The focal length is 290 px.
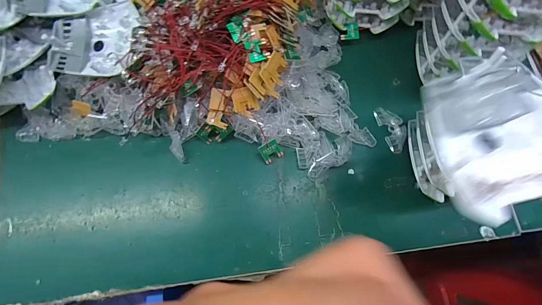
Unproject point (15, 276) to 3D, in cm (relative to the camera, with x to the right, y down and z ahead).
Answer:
(-27.6, 13.4, 31.8)

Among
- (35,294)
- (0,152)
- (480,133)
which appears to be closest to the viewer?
(480,133)

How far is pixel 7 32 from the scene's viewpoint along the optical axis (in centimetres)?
35.4

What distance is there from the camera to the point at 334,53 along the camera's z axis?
1.365 feet

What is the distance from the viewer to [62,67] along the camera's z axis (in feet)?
1.16

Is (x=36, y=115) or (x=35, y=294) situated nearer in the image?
(x=35, y=294)

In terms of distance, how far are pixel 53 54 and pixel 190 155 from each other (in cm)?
20.2

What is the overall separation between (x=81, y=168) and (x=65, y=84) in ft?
0.34

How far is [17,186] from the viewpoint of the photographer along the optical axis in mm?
344

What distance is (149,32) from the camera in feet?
1.06

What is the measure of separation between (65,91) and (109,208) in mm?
155

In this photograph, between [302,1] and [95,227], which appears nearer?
[95,227]

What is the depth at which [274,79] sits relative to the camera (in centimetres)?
35.5

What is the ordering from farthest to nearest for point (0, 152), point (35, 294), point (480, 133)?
point (0, 152)
point (35, 294)
point (480, 133)

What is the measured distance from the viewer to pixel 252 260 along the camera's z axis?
34.3 centimetres

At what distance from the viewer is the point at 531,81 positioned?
0.963 feet

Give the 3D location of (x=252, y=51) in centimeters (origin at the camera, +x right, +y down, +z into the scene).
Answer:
(-2.1, -11.4, 33.4)

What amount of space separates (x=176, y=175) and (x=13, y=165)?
0.627ft

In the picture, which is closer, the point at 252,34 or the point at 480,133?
the point at 480,133

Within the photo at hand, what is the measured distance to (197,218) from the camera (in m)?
0.35

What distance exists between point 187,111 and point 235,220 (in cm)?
14.3

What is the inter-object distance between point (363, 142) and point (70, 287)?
0.38 m

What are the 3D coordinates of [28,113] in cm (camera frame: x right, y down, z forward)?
(-29.3, -4.8, 35.6)
